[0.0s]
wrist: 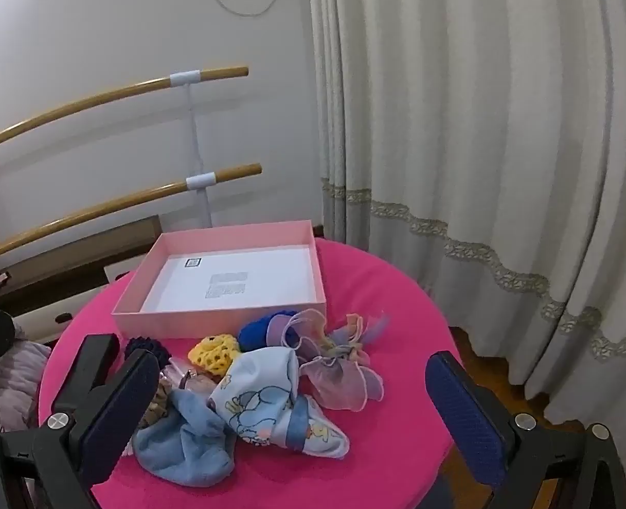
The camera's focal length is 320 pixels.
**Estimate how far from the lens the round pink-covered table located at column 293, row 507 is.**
203 millimetres

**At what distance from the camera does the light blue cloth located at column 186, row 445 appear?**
235 millimetres

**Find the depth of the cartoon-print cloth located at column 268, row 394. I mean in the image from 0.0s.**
250 millimetres

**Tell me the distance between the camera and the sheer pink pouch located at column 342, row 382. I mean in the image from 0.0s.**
286 millimetres

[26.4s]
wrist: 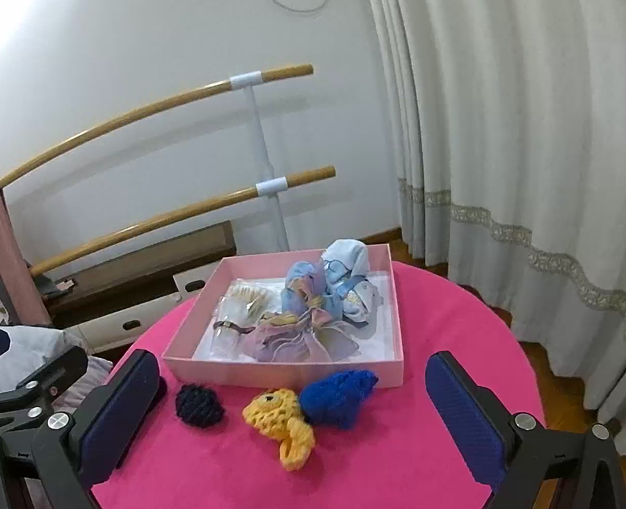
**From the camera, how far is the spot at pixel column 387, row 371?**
303 millimetres

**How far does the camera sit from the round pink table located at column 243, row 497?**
226 millimetres

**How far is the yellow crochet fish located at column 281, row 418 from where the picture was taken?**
269 millimetres

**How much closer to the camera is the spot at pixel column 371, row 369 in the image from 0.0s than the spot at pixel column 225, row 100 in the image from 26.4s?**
989 millimetres

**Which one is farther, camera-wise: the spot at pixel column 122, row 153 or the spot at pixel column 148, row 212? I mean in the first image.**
The spot at pixel column 148, row 212

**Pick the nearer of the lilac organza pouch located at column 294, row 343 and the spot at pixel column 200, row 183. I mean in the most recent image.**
The lilac organza pouch located at column 294, row 343

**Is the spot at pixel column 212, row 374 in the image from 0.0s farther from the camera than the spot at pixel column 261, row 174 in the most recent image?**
No

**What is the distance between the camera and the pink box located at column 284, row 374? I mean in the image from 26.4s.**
324 millimetres

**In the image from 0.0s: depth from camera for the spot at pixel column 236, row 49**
1343 millimetres

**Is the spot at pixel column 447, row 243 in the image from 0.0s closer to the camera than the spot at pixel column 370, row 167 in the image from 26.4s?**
Yes

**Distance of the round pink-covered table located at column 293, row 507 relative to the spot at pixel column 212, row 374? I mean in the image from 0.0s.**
170 millimetres

